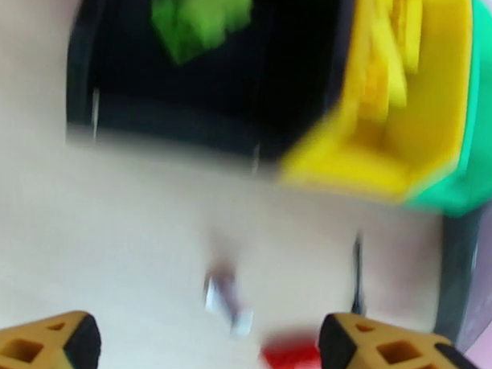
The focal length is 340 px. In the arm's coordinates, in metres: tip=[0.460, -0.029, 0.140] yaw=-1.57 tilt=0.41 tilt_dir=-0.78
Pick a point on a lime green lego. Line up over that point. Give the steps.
Lime green lego: at (194, 14)
Going straight down, the gripper lands at: (148, 204)
Gap right in the image ≈ 0.015 m
Gap up in the image ≈ 0.107 m
Image right, in the arm's axes = (cos(yaw), sin(yaw)) = (cos(-1.57), sin(-1.57)) = (0.001, -1.000)
Image up, in the arm's axes = (-sin(yaw), cos(yaw)) = (1.000, 0.001)
Move = gap right * image right + gap up * image up = 0.015 * (0.001, -1.000) + 0.107 * (1.000, 0.001) = (0.107, -0.015) m
Target = tip + move = (0.460, -0.029) + (0.107, -0.015) = (0.567, -0.044) m
Distance to move = sqrt(0.107^2 + (-0.015)^2) = 0.108 m
Lined up before the move (within 0.02 m)? 0.108 >= 0.02, so no
